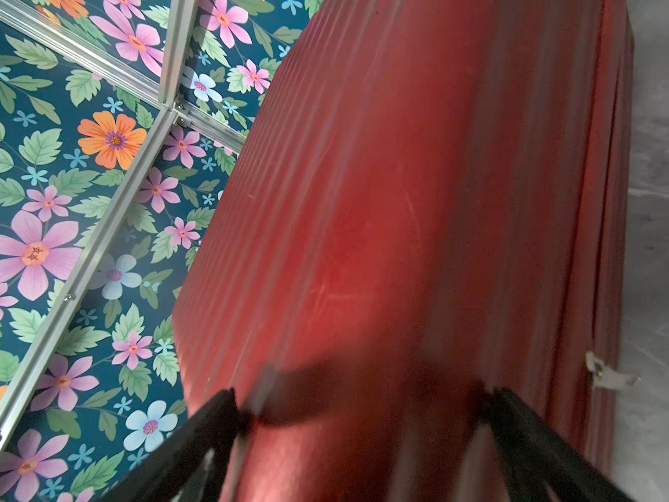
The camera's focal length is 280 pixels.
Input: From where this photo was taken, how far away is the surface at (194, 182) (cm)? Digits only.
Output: 73.3
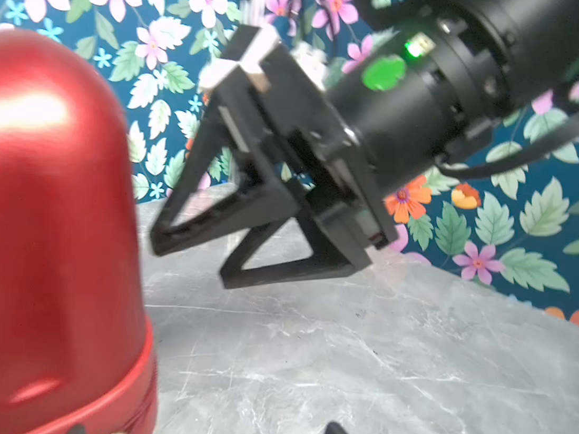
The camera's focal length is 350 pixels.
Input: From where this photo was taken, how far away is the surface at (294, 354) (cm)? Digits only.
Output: 35.6
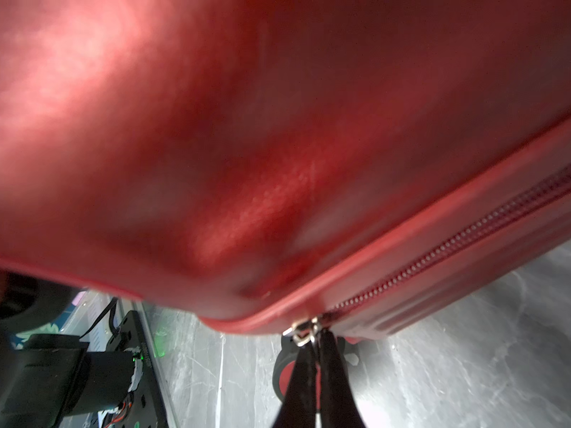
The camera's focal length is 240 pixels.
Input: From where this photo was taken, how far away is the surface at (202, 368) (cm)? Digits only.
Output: 31.7
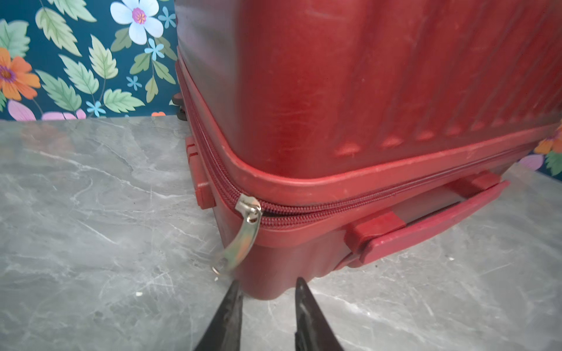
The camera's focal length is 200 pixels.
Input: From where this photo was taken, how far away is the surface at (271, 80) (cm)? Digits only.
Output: 6.7
